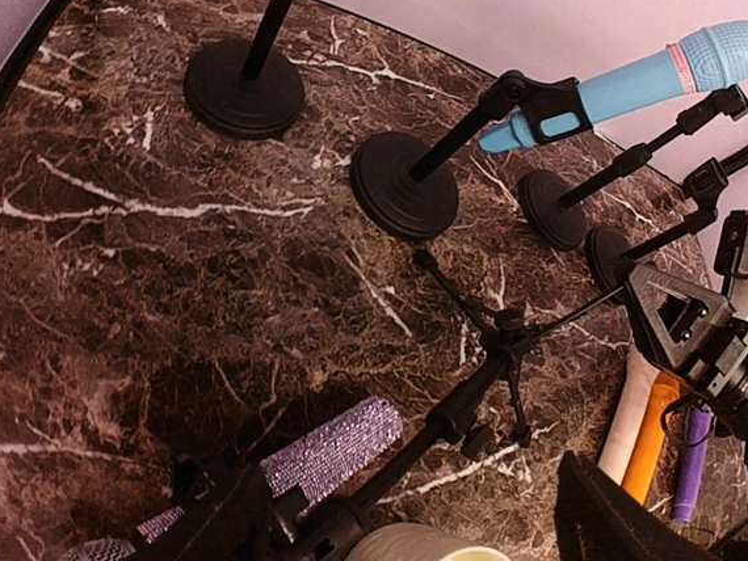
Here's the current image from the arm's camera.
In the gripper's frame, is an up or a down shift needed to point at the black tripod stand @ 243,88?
Up.

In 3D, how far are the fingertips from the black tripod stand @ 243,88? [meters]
0.345 meters.

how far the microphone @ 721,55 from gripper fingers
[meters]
0.304 meters.

